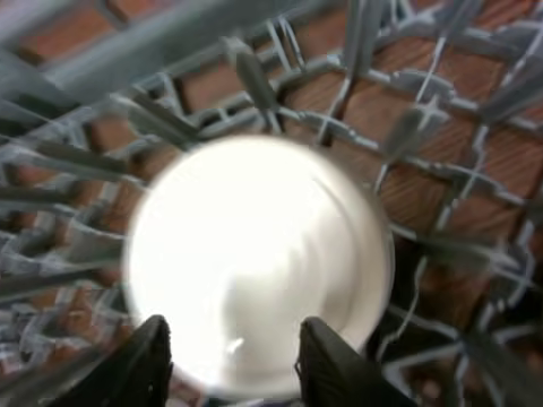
The gripper should point straight at the white bowl located at (260,248). How far must it move in each in-plane direction? Reply in plain English. To face the white bowl located at (260,248) head-on, the hand should translate 0.4 inches to the right and 0.1 inches up.
Would a 3 inches advance of the TCP along its approach vector fall short of the white bowl located at (260,248)? No
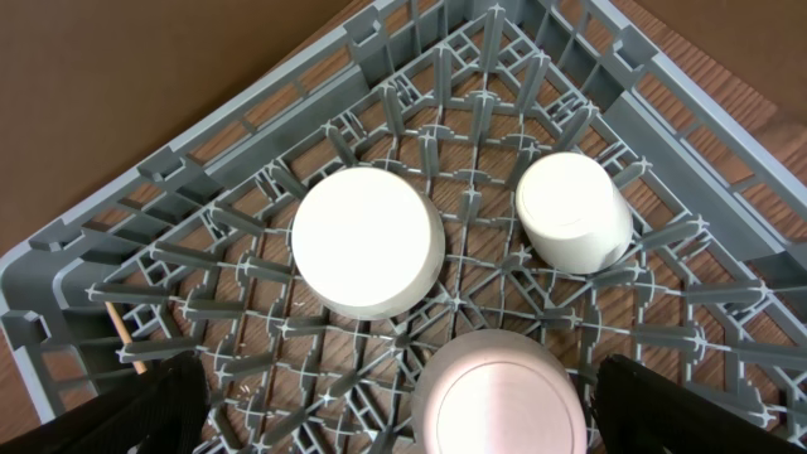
The gripper should point straight at the grey dish rack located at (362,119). How far must it move in each in-plane direction? Reply in plain English. To face the grey dish rack head-on, the hand should translate 1.5 inches to the left and 0.0 inches up.
Would a 3 inches advance of the TCP along its approach vector fall short of the cup located at (573,209)? Yes
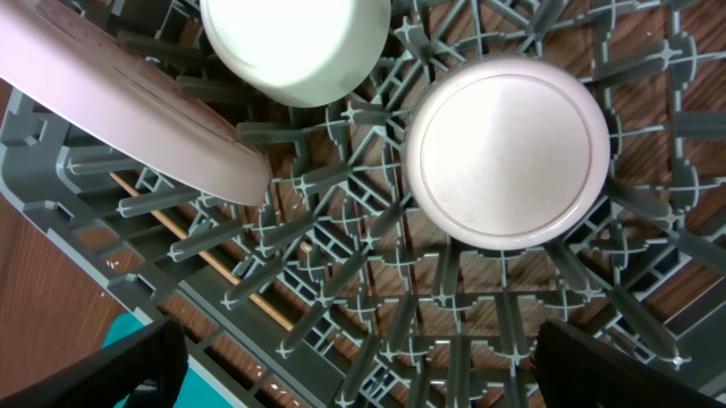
The gripper should point straight at the white bowl located at (507,152). How far must it move in each in-plane direction? Reply in plain English. To face the white bowl located at (507,152) head-on, the hand should translate 2.8 inches to the right and 0.7 inches up.
Would a 20 inches advance of the TCP along its approach vector fall short of the thin wooden stick? No
